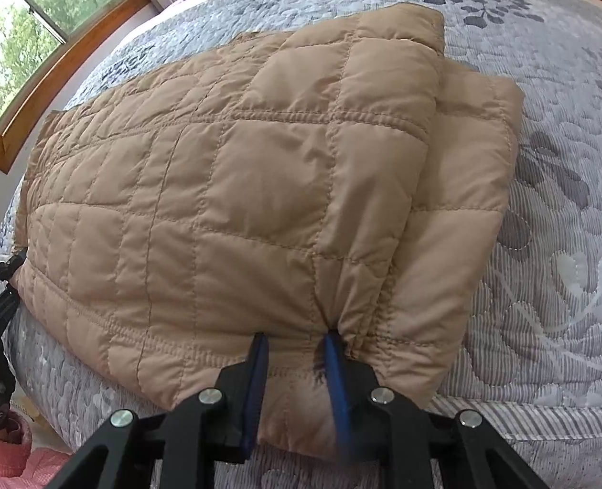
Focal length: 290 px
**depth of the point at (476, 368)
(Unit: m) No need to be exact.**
0.10 meters

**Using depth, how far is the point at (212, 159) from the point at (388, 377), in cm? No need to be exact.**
12 centimeters

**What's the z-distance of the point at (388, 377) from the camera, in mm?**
98 millimeters

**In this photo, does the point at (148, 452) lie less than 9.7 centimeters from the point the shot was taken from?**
yes

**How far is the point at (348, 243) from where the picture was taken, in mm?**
107 millimeters

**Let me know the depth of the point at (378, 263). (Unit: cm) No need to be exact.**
11 centimeters

